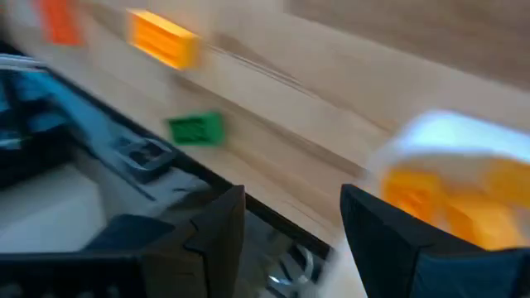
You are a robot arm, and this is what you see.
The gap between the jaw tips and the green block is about 19 centimetres.
